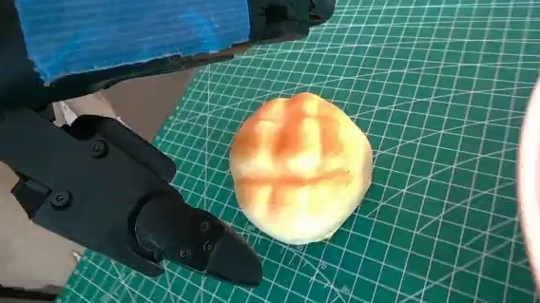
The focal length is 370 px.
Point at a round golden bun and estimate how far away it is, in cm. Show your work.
Pixel: (299, 166)
Endpoints: (250, 220), (346, 115)
Span in the image = √((346 − 250)² + (220 − 115)²) = 142 px
Real span ≈ 7.4 cm
Distance from the camera = focal length × real span / span in the image = 370 × 7.4 / 142 = 19.3 cm
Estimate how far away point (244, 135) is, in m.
0.203
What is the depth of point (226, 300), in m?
0.201
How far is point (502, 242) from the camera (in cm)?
16.5
